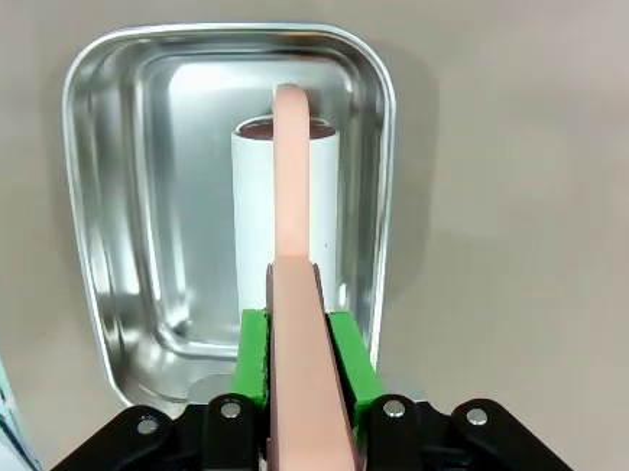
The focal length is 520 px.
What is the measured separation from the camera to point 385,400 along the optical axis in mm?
108

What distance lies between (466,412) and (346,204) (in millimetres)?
157

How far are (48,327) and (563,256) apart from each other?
0.308 m

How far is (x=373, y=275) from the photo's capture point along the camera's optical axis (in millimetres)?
207

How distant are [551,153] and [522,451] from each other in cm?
18.9

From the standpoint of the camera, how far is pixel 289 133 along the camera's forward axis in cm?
16.2

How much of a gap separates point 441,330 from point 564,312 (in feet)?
0.243

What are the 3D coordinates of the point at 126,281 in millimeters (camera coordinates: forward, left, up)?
(252, 95, -23)

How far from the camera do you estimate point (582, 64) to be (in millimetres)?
225

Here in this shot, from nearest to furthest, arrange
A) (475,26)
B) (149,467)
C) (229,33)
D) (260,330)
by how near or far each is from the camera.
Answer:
(149,467) < (260,330) < (229,33) < (475,26)

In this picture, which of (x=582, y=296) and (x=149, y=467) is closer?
(x=149, y=467)

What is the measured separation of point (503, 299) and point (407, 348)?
0.200ft

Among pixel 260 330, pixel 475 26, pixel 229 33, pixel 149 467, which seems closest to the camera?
pixel 149 467

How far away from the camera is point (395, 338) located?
0.286m

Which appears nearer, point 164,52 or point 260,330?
point 260,330

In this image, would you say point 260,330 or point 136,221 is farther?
point 136,221

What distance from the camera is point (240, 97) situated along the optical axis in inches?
9.43

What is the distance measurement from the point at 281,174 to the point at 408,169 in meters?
0.105

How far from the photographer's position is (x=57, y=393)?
31.8 cm

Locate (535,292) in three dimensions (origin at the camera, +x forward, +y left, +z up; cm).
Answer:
(27.2, -12.3, -3.2)

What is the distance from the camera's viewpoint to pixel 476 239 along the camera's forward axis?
0.859ft

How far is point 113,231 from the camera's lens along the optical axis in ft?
0.776

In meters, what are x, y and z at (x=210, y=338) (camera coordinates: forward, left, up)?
(0.288, 0.059, -0.059)
